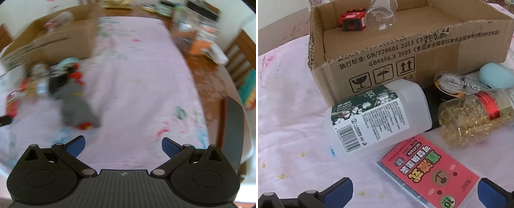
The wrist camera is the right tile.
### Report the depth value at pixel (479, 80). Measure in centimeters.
Roughly 23 centimeters.

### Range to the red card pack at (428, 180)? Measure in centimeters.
Roughly 15 centimeters.

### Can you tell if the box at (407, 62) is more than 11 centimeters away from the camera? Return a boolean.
True

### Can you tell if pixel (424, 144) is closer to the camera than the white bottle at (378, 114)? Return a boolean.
False

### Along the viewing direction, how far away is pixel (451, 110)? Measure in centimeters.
Roughly 16 centimeters.

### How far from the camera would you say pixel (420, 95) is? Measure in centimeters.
Roughly 15 centimeters.

